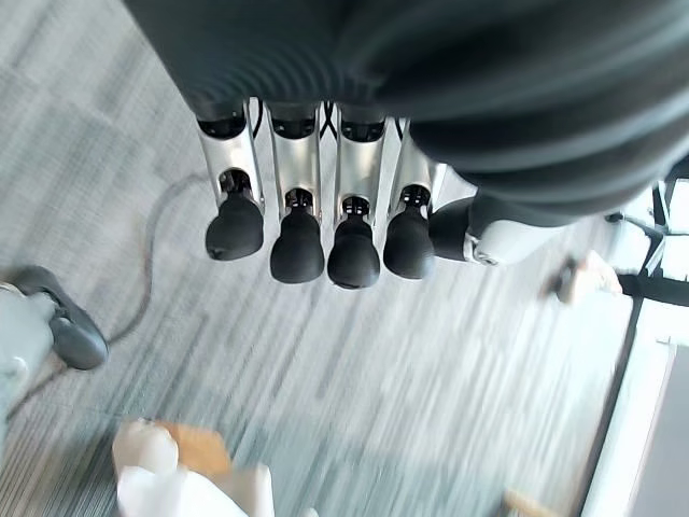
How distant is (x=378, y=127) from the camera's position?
0.13 m

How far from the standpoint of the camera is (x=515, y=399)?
122.8 cm

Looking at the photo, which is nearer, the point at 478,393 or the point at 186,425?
the point at 186,425

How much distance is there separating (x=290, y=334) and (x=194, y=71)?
2.341ft

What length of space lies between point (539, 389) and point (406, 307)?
76.6 centimetres

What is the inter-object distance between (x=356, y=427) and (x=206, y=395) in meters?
0.40

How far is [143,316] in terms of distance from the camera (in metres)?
0.61

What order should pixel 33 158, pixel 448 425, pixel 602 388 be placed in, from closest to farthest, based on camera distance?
1. pixel 33 158
2. pixel 448 425
3. pixel 602 388

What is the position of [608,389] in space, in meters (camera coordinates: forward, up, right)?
(1.616, -0.534, 1.228)

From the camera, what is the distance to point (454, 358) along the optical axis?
1048 millimetres

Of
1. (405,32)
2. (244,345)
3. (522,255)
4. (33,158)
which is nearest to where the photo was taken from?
(405,32)

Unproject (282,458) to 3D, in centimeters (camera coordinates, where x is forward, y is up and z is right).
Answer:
(79.1, -42.2, -16.2)

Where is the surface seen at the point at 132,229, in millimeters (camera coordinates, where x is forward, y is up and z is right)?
(581, 82, -376)

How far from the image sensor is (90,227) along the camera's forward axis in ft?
1.81

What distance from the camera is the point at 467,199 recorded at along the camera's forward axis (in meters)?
0.15

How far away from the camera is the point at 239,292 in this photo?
68.8 cm

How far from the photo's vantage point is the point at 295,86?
71 millimetres

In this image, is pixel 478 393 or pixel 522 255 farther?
pixel 478 393

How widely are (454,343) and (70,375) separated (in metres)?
0.92

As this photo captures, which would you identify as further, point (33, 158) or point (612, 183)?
point (33, 158)

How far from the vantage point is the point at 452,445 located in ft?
3.58

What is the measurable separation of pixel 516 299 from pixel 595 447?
3.505 ft

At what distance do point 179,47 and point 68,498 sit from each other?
0.81 m
